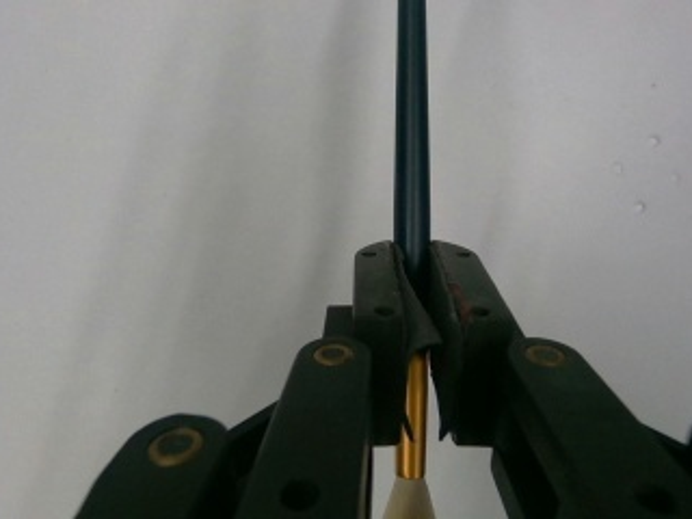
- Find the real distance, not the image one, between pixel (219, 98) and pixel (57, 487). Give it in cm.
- They're about 16.1 cm apart.
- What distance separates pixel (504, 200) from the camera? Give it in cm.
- 16.1 cm.
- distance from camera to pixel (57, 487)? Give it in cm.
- Close to 18.6 cm.
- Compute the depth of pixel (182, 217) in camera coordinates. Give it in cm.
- I'd say 17.3 cm.
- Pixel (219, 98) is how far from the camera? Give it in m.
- Estimated at 0.168 m.
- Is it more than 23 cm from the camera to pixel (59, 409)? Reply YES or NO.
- NO.
